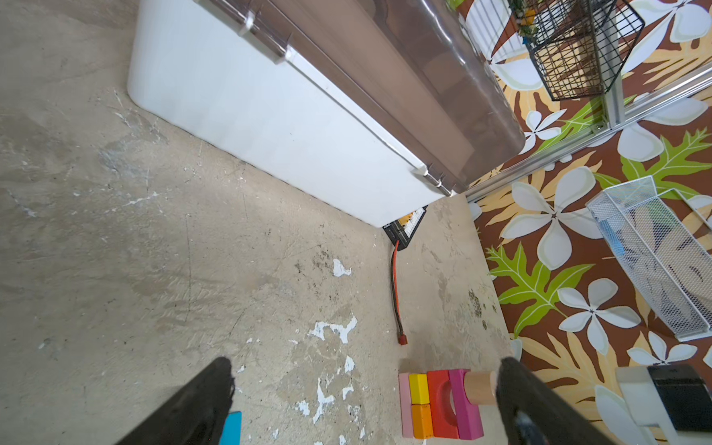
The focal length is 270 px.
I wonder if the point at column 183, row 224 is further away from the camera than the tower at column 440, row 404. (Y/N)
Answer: N
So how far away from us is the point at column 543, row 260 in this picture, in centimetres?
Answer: 70 centimetres
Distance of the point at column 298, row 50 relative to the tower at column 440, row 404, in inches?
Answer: 14 inches
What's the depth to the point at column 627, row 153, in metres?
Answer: 0.63 metres
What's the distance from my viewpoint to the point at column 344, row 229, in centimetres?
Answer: 36 centimetres
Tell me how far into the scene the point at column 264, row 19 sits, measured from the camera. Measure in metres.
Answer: 0.17 metres
